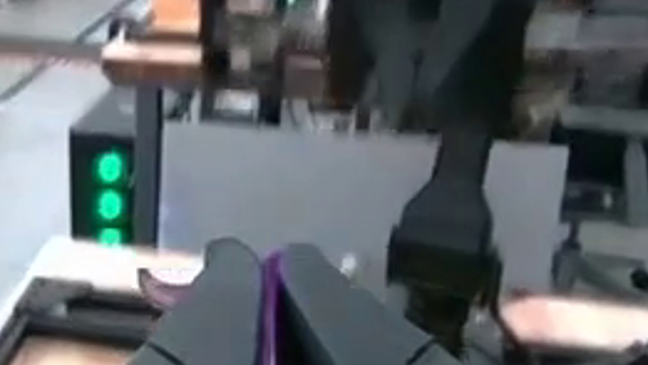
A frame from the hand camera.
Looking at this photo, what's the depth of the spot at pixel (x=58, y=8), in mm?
5405 millimeters
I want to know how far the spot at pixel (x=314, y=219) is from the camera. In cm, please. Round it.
165 centimeters
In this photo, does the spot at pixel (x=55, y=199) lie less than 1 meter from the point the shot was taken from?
no
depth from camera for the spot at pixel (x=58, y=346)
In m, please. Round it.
0.71 meters
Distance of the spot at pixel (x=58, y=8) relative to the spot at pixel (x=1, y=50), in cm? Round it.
96 centimeters
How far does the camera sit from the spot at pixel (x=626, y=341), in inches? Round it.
32 inches
